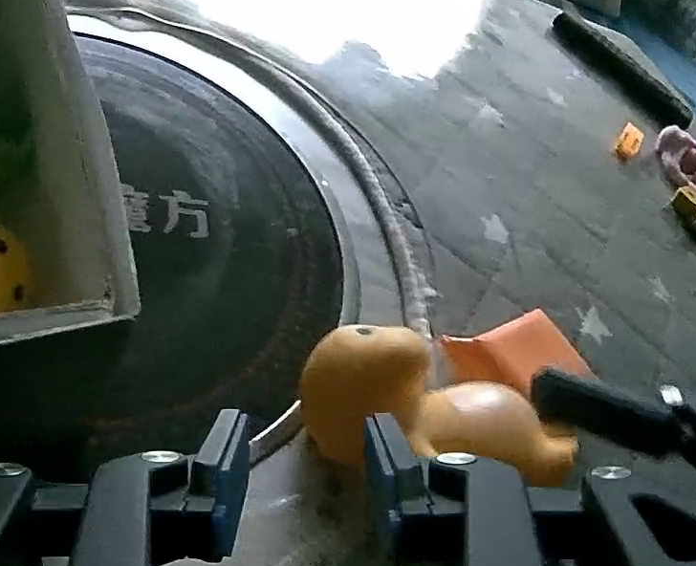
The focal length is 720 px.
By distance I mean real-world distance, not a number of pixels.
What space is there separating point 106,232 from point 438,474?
0.321 feet

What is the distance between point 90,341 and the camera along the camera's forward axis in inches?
5.90

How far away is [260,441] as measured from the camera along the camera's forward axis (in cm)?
23.1

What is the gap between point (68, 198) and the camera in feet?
0.591

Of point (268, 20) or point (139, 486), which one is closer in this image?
point (139, 486)

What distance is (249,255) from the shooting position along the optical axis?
0.280m

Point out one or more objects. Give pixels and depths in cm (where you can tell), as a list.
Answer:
- dark round inset [228,227]: 28.5 cm
- black remote [617,53]: 61.5 cm
- orange rubber duck [398,396]
- white box [72,81]: 18.9 cm

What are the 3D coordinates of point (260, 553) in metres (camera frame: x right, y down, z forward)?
(-0.026, 0.082, 0.204)

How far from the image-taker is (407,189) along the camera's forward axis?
35.1 cm

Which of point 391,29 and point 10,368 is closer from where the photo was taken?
point 10,368

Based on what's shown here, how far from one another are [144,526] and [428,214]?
0.279 metres

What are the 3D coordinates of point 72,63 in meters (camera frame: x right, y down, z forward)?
(-0.082, -0.066, 0.194)

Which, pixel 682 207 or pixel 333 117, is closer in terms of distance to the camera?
pixel 333 117

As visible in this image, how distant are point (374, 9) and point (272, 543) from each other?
1.234 feet

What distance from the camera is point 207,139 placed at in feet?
1.024

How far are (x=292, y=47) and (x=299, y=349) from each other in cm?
20.3

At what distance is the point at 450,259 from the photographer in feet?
1.086

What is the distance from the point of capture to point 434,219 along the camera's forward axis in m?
0.345
